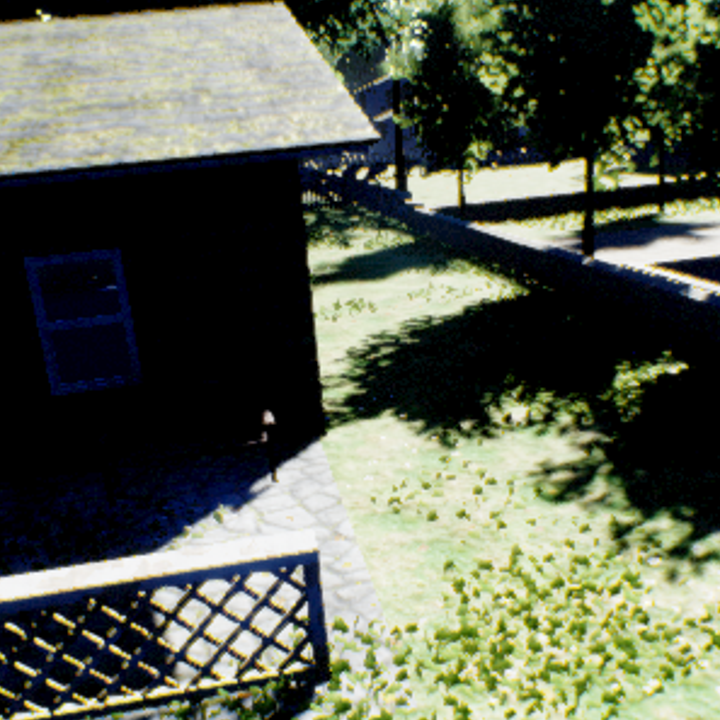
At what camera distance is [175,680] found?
17.7ft

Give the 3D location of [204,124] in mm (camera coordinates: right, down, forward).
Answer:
(-1552, -2327, 7694)

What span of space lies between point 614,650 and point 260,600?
246cm

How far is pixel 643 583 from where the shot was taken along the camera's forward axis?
6.10 m

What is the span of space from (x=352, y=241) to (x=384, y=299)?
32.9ft

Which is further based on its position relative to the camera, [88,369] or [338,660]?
[88,369]

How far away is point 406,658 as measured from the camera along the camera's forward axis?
544 centimetres

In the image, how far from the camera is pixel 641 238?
21827mm

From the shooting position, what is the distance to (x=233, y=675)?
5204mm

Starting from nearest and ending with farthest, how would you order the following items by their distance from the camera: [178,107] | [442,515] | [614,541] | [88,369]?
[614,541], [442,515], [178,107], [88,369]

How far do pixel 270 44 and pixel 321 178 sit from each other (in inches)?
1616

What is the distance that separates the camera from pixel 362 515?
754cm

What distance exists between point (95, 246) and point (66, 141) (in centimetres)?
142

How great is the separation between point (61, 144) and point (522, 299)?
1043 cm

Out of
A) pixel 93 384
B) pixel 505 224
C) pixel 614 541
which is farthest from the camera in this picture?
pixel 505 224

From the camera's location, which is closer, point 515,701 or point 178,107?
point 515,701

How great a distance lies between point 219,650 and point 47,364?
486 centimetres

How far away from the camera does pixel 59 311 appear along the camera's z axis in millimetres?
18973

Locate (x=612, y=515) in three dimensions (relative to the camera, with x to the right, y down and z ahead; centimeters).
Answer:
(227, 141, 706)

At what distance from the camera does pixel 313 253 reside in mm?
24724

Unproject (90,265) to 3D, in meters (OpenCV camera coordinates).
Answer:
(-8.05, -2.80, 22.94)

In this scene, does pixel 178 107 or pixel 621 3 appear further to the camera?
pixel 621 3

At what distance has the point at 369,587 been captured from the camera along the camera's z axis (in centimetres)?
632
